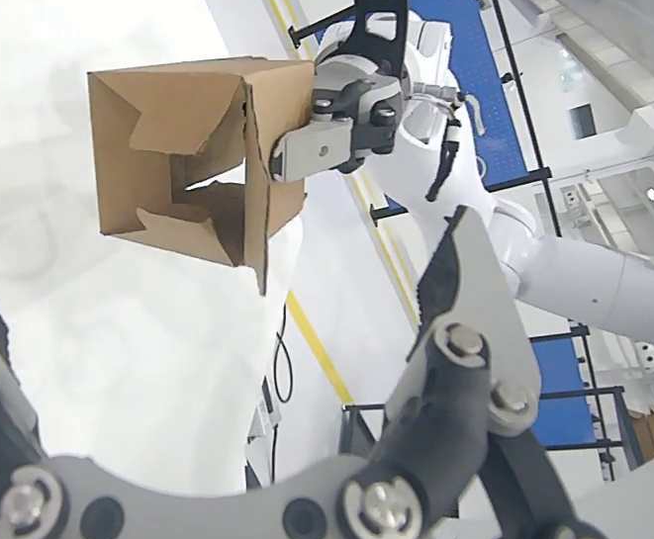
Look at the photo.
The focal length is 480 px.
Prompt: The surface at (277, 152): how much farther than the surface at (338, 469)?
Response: 13.2 cm

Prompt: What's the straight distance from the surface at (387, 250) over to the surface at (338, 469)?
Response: 367.9 cm

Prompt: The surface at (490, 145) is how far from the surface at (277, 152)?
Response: 330.5 cm

